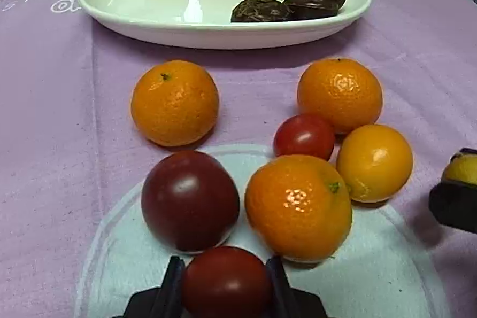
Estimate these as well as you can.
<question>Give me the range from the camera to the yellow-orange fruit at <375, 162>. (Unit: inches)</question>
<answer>4.9 in</answer>
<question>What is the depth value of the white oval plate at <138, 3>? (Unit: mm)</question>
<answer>257 mm</answer>
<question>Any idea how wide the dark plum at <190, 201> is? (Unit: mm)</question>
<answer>36 mm</answer>
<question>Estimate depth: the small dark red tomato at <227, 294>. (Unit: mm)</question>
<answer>98 mm</answer>
